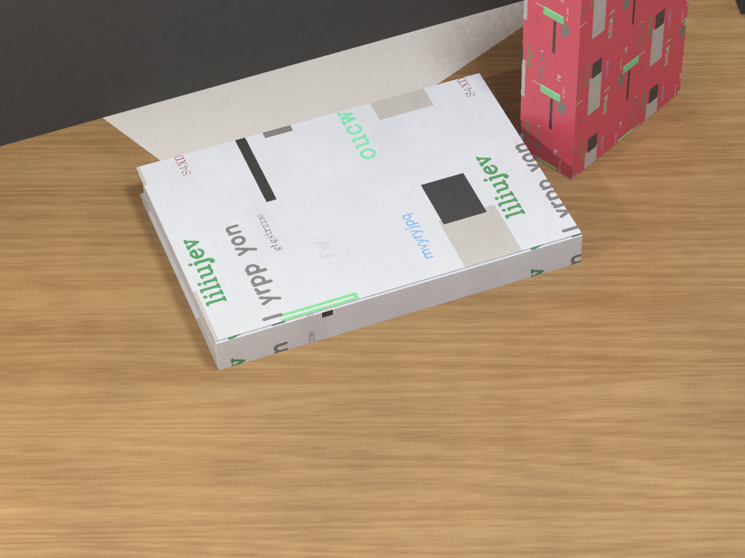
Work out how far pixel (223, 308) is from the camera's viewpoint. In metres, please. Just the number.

1.095

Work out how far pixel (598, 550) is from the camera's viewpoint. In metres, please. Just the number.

1.014

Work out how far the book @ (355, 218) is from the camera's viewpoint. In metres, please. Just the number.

1.136

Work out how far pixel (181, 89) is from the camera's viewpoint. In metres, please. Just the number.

1.229

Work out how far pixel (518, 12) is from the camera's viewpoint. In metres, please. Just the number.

1.275

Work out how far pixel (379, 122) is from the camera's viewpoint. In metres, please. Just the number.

1.184

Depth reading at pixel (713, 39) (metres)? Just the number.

1.255

